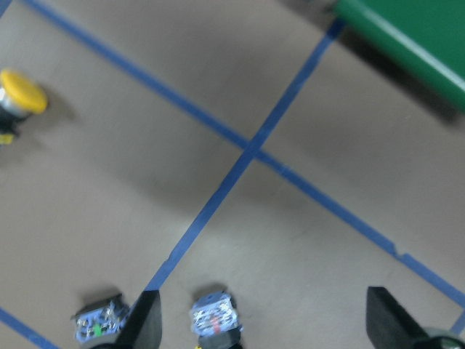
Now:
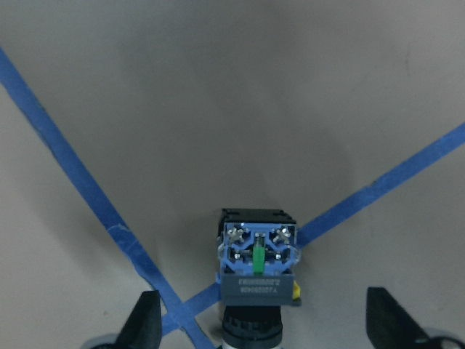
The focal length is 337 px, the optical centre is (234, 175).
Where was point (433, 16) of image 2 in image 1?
[160, 153]
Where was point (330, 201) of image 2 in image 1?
[148, 279]
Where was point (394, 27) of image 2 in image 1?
[140, 168]
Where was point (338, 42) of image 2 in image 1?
[112, 190]
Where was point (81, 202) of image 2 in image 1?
[8, 332]
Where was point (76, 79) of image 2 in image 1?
out of view
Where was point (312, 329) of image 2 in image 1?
out of view
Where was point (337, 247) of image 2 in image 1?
[164, 304]
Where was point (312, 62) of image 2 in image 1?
[102, 207]
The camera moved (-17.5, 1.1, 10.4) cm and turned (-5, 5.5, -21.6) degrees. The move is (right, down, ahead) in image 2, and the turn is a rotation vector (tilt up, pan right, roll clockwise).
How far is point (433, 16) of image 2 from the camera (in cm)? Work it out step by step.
Match in image 1: (160, 153)
Lens distortion: small
With the camera's turn undone = (160, 153) rotated by (5, -5.5, 21.6) degrees = (144, 90)
Parallax in x = 144 - 433 = -289 px
Pixels from centre = 144 - 234 = -90 px
Depth = (focal length * move right - pixels from centre * move ahead) / parallax = (337 * (-17.5) - (-90) * 10.4) / (-289) = (-5897.5 - (-936)) / (-289) = -4961.5 / (-289) = 17.2 cm
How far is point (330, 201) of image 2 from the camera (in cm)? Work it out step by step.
Match in image 1: (148, 279)
Lens distortion: small
With the camera's turn undone = (148, 279) rotated by (5, -5.5, 21.6) degrees = (88, 206)
Parallax in x = 88 - 330 = -242 px
Pixels from centre = 88 - 234 = -146 px
Depth = (focal length * move right - pixels from centre * move ahead) / parallax = (337 * (-17.5) - (-146) * 10.4) / (-242) = (-5897.5 - (-1518.4)) / (-242) = -4379.1 / (-242) = 18.1 cm
